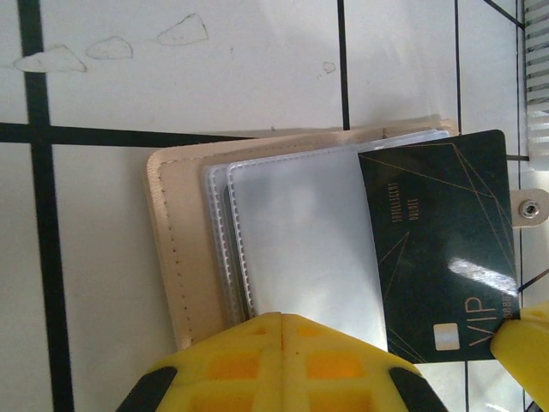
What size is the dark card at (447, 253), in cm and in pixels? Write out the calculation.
Actual size ≈ 8.4 cm
Endpoints: (431, 141), (464, 360)
Size in pixels = √((464 - 431)² + (360 - 141)²) = 221 px
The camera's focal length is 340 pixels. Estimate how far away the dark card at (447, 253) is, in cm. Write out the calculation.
Distance = focal length · actual size / size in pixels = 340 · 8.4 / 221 = 12.9 cm
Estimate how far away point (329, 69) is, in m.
0.126
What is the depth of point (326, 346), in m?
0.072
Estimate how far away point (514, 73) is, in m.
0.246
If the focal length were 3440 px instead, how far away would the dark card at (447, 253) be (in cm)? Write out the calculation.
Distance = focal length · actual size / size in pixels = 3440 · 8.4 / 221 = 130.8 cm
